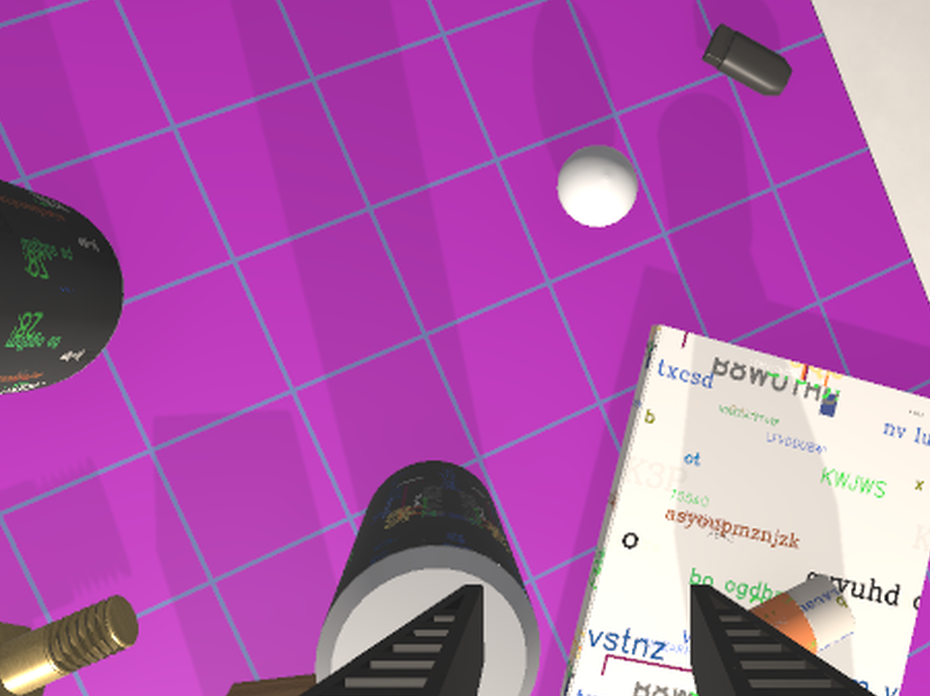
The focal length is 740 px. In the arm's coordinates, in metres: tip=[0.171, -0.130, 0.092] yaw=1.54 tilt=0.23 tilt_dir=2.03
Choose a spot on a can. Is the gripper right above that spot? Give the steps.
Can: pixel (424, 566)
Where the gripper would land: (505, 473)
Offset right in the picture: about -0.032 m
Offset up in the picture: about 0.004 m
Picture right, in the arm's axes = (cos(yaw), sin(yaw)) = (cos(1.54), sin(1.54)) = (0.031, 1.000)
Picture up, in the arm's axes = (-sin(yaw), cos(yaw)) = (-1.000, 0.031)
Move = offset right * picture right + offset up * picture up = -0.032 * (0.031, 1.000) + 0.004 * (-1.000, 0.031) = (-0.005, -0.032) m
New position = tip + move = (0.171, -0.130) + (-0.005, -0.032) = (0.166, -0.162) m
Length of the move = sqrt((-0.005)^2 + (-0.032)^2) = 0.032 m
Lined up (within 0.02 m)? 0.032 >= 0.02, so no
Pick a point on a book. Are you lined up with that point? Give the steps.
Book: pixel (753, 519)
Where the gripper would land: (505, 473)
Offset right in the picture: about 0.106 m
Offset up in the picture: about -0.022 m
Picture right, in the arm's axes = (cos(yaw), sin(yaw)) = (cos(1.54), sin(1.54)) = (0.031, 1.000)
Picture up, in the arm's axes = (-sin(yaw), cos(yaw)) = (-1.000, 0.031)
Move = offset right * picture right + offset up * picture up = 0.106 * (0.031, 1.000) + (-0.022) * (-1.000, 0.031) = (0.025, 0.105) m
New position = tip + move = (0.171, -0.130) + (0.025, 0.105) = (0.196, -0.025) m
Length of the move = sqrt(0.025^2 + 0.105^2) = 0.108 m
Lined up (within 0.02 m)? 0.108 >= 0.02, so no
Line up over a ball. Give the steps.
Ball: pixel (598, 186)
Where the gripper would land: (505, 473)
Offset right in the picture: about 0.032 m
Offset up in the picture: about 0.116 m
Picture right, in the arm's axes = (cos(yaw), sin(yaw)) = (cos(1.54), sin(1.54)) = (0.031, 1.000)
Picture up, in the arm's axes = (-sin(yaw), cos(yaw)) = (-1.000, 0.031)
Move = offset right * picture right + offset up * picture up = 0.032 * (0.031, 1.000) + 0.116 * (-1.000, 0.031) = (-0.115, 0.036) m
New position = tip + move = (0.171, -0.130) + (-0.115, 0.036) = (0.056, -0.094) m
Length of the move = sqrt((-0.115)^2 + 0.036^2) = 0.121 m
Lined up before moving (within 0.02 m)? 0.121 >= 0.02, so no
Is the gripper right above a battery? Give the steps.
Battery: pixel (809, 614)
Where the gripper would land: (505, 473)
Offset right in the picture: about 0.119 m
Offset up in the picture: about -0.054 m
Picture right, in the arm's axes = (cos(yaw), sin(yaw)) = (cos(1.54), sin(1.54)) = (0.031, 1.000)
Picture up, in the arm's axes = (-sin(yaw), cos(yaw)) = (-1.000, 0.031)
Move = offset right * picture right + offset up * picture up = 0.119 * (0.031, 1.000) + (-0.054) * (-1.000, 0.031) = (0.058, 0.117) m
New position = tip + move = (0.171, -0.130) + (0.058, 0.117) = (0.229, -0.013) m
Length of the move = sqrt(0.058^2 + 0.117^2) = 0.131 m
Lined up (within 0.02 m)? 0.131 >= 0.02, so no
